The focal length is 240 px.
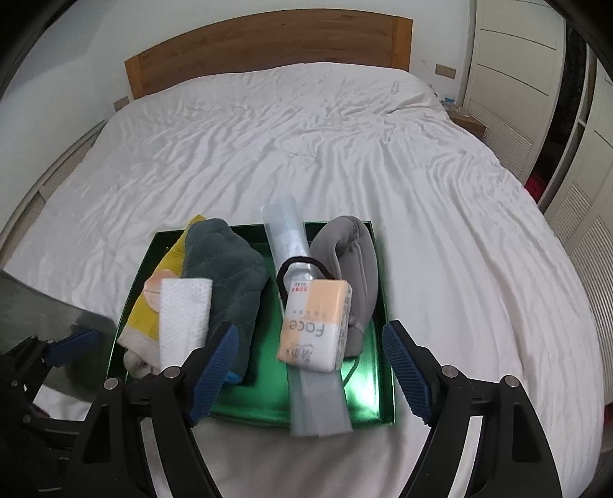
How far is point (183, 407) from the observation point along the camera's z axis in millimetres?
58

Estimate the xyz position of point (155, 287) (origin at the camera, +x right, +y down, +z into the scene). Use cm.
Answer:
(-15.9, 2.7, 20.9)

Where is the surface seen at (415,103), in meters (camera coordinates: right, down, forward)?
(0.335, -0.501, 0.575)

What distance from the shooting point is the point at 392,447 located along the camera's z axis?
130mm

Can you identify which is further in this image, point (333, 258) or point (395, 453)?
point (333, 258)

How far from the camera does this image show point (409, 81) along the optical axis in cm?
61.0

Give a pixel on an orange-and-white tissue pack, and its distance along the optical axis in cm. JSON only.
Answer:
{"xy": [316, 326], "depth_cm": 16.7}

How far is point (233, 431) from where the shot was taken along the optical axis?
15.2 cm

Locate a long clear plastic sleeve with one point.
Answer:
[287,234]

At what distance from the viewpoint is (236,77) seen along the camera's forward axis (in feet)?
2.278

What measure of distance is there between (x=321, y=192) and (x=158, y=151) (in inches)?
19.34

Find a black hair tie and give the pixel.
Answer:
(303, 264)

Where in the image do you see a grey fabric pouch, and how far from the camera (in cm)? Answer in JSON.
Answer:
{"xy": [353, 261], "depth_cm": 21.2}

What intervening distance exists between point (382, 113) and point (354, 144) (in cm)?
26.5

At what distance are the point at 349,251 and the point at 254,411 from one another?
0.165 m

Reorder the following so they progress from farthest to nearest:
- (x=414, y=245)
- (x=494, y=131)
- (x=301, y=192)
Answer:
(x=494, y=131) → (x=301, y=192) → (x=414, y=245)

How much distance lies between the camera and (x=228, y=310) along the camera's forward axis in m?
0.199

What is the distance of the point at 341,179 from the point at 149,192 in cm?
35.7

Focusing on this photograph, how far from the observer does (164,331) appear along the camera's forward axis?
0.169 metres

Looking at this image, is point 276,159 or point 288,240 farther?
point 276,159

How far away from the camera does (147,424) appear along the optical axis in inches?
5.20
